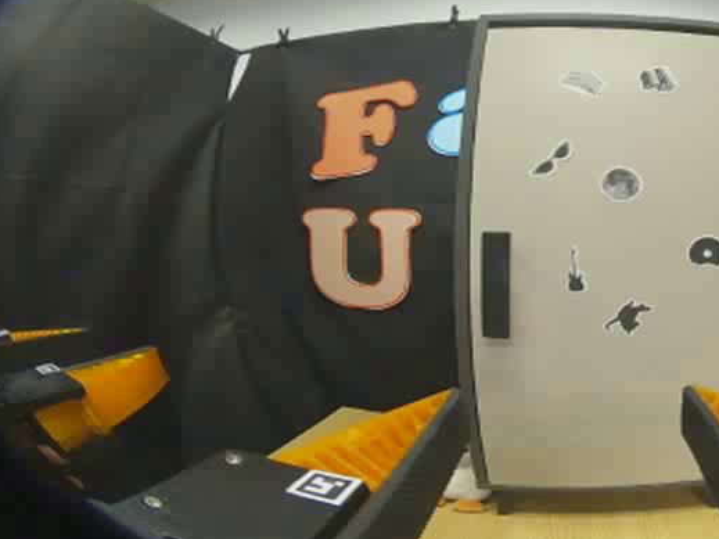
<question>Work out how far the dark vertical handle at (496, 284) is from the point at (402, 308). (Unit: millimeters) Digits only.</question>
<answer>589</answer>
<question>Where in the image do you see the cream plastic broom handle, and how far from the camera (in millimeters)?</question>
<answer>Not in the image</answer>
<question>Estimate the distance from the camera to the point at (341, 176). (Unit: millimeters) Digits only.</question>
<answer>1075</answer>
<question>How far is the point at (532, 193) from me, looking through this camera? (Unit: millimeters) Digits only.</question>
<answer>427</answer>
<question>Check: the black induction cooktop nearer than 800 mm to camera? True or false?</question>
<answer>Black induction cooktop not visible</answer>
